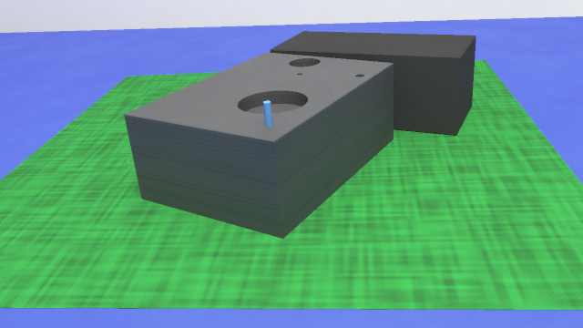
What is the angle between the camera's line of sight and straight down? 65 deg
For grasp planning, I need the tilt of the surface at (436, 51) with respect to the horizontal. 1 deg
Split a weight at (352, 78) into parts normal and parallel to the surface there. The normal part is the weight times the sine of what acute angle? 89 deg
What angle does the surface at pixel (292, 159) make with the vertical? 0 deg
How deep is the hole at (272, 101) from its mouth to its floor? 0.3 in
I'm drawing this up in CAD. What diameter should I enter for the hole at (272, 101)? 1.6 in
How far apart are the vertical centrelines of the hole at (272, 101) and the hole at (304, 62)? 3.4 in
